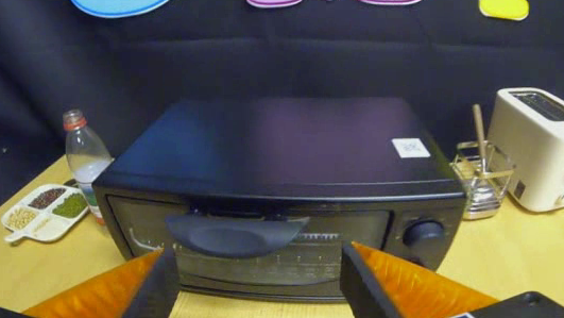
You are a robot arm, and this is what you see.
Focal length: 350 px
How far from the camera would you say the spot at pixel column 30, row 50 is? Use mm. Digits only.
650
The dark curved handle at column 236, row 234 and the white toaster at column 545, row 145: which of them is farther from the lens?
white toaster
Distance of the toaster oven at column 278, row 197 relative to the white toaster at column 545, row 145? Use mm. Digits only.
416
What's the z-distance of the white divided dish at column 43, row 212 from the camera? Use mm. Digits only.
496
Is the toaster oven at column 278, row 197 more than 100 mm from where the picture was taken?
Yep
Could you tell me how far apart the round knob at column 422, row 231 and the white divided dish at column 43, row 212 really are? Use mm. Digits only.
572
